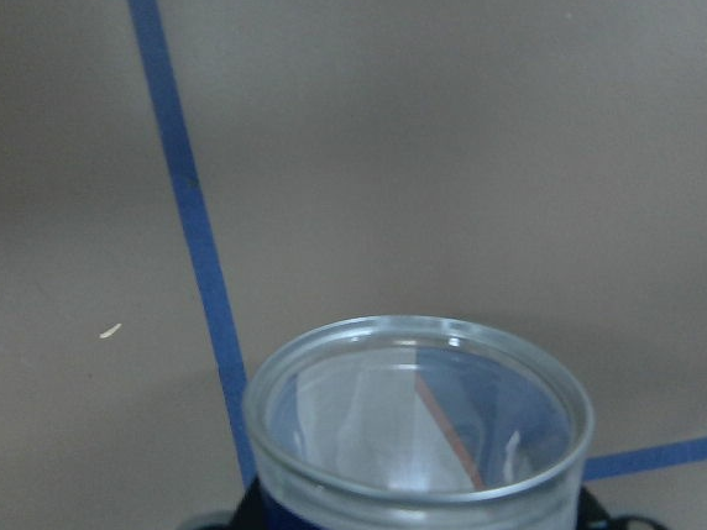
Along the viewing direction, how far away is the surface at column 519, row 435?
Around 19.2 cm.
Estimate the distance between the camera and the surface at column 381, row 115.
Around 20.7 cm.
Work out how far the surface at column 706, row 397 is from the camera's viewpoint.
Around 22.9 cm.
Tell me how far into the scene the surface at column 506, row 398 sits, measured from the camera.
Around 19.5 cm.
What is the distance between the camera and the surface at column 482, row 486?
Around 18.6 cm.
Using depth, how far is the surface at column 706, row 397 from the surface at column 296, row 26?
Around 21.4 cm.
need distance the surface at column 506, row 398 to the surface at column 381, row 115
Around 10.9 cm.
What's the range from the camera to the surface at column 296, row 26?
Around 20.2 cm.
